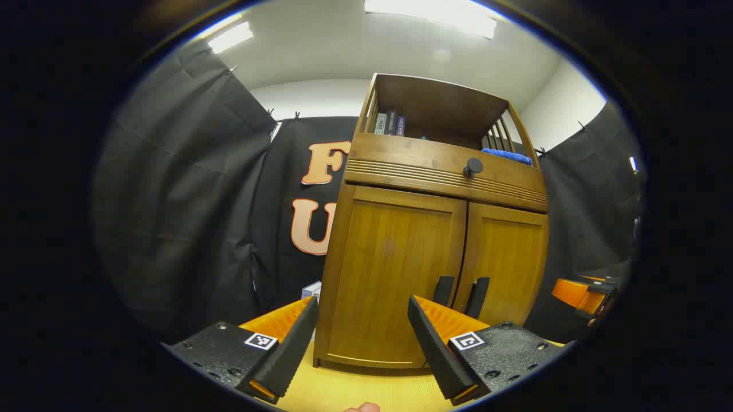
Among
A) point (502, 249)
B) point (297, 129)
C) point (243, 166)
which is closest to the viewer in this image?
point (502, 249)

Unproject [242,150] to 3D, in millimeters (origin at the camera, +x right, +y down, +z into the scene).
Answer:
(-720, -390, 851)

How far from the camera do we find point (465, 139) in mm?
880

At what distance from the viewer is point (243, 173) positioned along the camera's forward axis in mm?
887

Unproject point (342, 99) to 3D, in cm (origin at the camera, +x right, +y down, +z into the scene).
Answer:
(-23.3, -129.3, 158.3)

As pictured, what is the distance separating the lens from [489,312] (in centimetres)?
26.1

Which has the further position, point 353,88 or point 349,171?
point 353,88

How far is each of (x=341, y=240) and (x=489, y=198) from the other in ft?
1.04

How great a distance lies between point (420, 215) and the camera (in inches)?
13.39

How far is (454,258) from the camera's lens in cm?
31.8

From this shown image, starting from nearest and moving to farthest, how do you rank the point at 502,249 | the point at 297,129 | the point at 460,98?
the point at 502,249
the point at 460,98
the point at 297,129

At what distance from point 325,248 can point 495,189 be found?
953 millimetres

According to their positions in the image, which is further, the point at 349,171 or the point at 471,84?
the point at 471,84

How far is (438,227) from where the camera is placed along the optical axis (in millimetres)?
333

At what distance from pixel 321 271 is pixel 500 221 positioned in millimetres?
1028

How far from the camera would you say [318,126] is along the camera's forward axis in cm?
119.7

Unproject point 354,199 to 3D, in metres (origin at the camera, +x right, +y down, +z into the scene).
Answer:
(-0.020, -0.020, 0.353)

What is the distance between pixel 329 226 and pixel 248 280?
0.65 meters

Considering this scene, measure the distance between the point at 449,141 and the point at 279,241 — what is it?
4.034 ft

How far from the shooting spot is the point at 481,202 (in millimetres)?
327

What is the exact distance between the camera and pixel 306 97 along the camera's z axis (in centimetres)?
161.4

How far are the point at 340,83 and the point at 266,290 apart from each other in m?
2.39

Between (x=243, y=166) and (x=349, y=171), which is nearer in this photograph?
(x=349, y=171)
